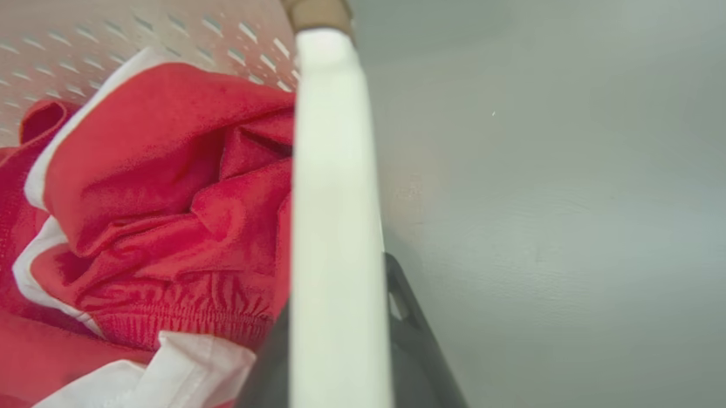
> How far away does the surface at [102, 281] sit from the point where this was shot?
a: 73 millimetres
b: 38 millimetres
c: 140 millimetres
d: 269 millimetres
c: 140 millimetres
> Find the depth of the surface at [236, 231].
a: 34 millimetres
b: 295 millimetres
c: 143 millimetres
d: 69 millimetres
c: 143 millimetres
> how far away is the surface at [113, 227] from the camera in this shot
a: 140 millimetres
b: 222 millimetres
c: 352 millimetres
a: 140 millimetres
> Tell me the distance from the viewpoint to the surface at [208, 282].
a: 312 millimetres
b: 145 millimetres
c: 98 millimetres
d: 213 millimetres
b: 145 millimetres
